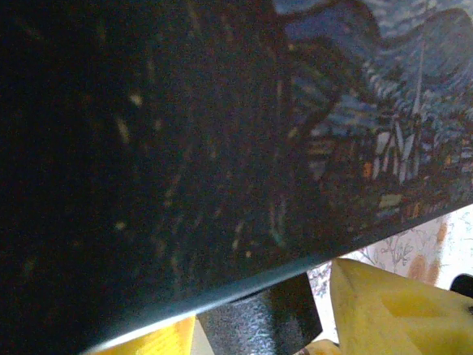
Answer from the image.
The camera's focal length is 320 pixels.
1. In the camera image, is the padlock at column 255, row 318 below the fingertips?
Yes
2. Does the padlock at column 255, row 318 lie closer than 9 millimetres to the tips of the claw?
No
